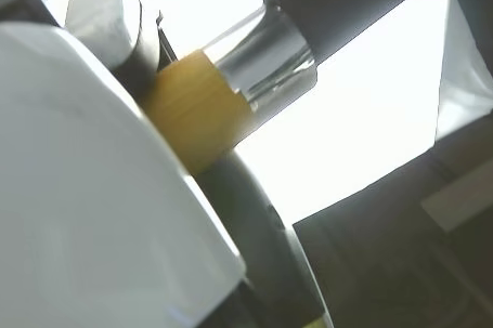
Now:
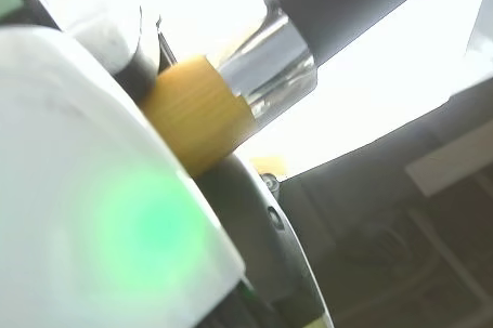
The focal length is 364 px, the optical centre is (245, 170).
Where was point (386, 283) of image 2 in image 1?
[411, 322]
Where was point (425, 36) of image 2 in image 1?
[396, 92]
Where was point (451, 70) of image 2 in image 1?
[430, 118]
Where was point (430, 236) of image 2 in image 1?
[454, 272]
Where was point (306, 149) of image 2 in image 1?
[300, 197]
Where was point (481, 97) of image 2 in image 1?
out of view
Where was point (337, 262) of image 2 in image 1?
[360, 302]
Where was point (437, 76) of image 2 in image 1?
[417, 123]
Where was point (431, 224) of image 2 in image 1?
[454, 260]
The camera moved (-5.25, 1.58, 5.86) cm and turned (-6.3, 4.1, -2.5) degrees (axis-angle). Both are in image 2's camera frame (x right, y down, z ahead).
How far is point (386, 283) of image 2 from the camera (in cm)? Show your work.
Same point in image 1: (411, 322)
Lens distortion: too large to triangulate
Depth ≈ 179.1 cm
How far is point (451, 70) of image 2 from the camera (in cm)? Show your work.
Same point in image 1: (430, 118)
Lens distortion: too large to triangulate
Depth ≈ 59.8 cm
